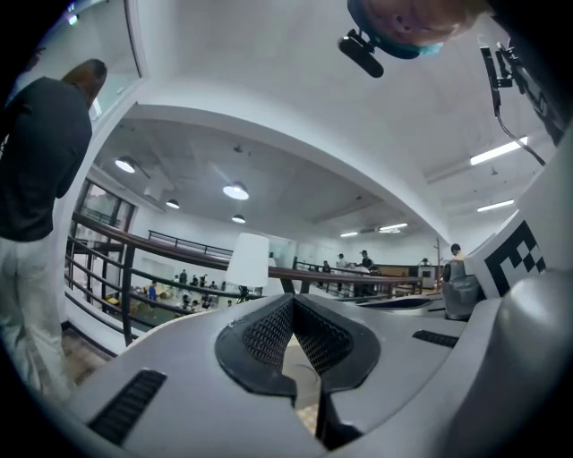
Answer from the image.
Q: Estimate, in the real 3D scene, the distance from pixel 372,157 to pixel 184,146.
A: 3.85 m.
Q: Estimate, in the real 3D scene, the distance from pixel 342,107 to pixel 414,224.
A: 5.10 m.
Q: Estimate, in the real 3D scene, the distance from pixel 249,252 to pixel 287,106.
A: 1.69 m.
